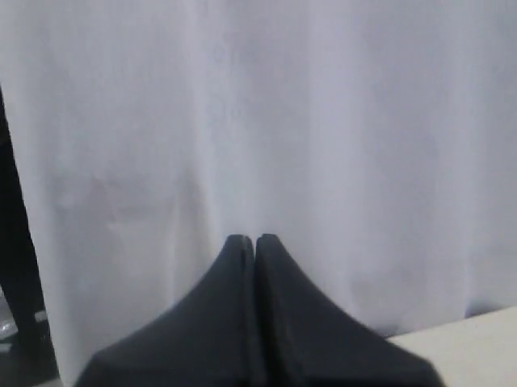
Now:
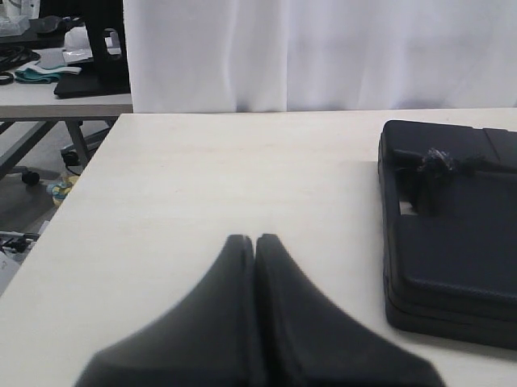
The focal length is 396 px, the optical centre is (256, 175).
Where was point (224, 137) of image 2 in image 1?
out of view
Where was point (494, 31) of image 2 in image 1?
[426, 259]
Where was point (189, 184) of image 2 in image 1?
out of view
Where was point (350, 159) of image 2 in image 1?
out of view
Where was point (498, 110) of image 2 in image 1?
[452, 327]
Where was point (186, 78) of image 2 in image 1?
hidden
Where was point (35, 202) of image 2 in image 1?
out of view
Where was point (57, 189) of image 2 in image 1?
out of view
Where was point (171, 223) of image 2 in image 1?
out of view
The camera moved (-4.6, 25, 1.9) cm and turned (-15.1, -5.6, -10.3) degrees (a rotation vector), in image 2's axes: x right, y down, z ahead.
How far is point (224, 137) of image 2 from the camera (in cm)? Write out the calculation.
Same point in image 1: out of view, so can't triangulate
Depth by eye ≈ 60.7 cm
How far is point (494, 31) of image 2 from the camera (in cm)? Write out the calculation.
Same point in image 1: (426, 259)
Lens distortion: small
Corrected for the turn = (426, 259) rotated by (15.1, 5.6, 10.3) degrees = (459, 188)
Shift in y = 188 − 31 = 157 px
Pixels from centre = 188 − 175 = 13 px
Depth = (focal length × move down − pixels from centre × move ahead) ÷ shift = (396 × 25 − 13 × 1.9) ÷ 157 = (9900 − 24.7) ÷ 157 = 9875.3 ÷ 157 = 62.9 cm
